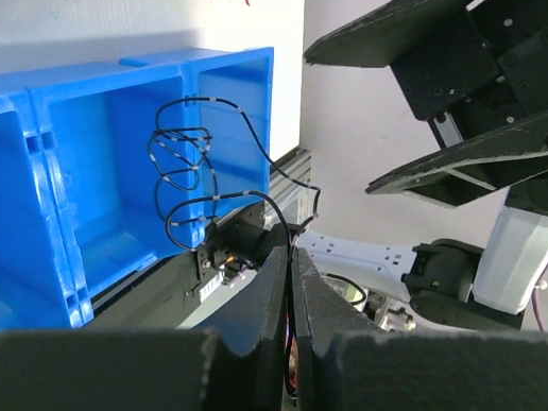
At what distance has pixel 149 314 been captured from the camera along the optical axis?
612mm

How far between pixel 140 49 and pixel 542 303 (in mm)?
858

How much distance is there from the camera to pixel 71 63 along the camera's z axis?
0.408 m

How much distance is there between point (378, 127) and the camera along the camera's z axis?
842mm

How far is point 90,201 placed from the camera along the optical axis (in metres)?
0.469

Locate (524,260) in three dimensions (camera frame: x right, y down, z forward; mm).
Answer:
(232, 51, 373)

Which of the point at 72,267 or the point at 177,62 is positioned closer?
the point at 72,267

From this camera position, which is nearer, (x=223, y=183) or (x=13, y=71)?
(x=13, y=71)

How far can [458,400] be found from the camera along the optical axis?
0.029 metres

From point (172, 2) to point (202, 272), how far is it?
1.326 feet

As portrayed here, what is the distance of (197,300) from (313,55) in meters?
0.589

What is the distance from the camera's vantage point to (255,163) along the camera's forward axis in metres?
0.571

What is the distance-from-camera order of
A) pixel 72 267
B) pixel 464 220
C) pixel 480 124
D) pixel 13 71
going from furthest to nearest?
pixel 464 220 > pixel 13 71 > pixel 72 267 > pixel 480 124

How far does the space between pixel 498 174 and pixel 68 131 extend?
390 millimetres

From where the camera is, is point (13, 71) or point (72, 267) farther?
point (13, 71)

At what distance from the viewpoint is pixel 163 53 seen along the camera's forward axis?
19.44 inches

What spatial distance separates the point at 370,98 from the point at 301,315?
0.797 meters

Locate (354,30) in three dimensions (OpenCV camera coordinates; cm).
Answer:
(3.5, -7.7, 18.0)

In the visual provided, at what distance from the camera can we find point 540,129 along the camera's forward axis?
17.1 cm

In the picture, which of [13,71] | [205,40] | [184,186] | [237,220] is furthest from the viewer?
[237,220]

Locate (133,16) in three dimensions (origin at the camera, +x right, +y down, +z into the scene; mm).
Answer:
(-151, -203, 451)

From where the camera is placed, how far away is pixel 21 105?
0.881ft

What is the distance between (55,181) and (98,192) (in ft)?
0.571
